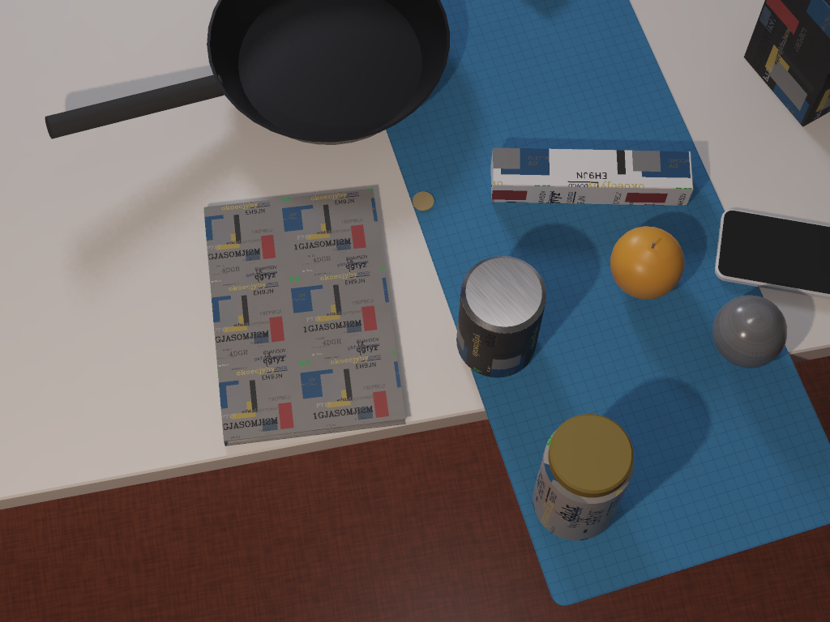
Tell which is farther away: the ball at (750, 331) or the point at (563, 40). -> point at (563, 40)
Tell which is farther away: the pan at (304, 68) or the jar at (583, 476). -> pan
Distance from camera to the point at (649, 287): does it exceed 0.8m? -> Yep.
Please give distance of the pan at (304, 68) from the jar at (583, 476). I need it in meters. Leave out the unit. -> 0.55
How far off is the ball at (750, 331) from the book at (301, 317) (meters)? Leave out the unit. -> 0.41
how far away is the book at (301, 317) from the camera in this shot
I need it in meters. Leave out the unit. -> 1.38
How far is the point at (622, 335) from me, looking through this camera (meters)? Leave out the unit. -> 1.39
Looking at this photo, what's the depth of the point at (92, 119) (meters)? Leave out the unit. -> 1.40
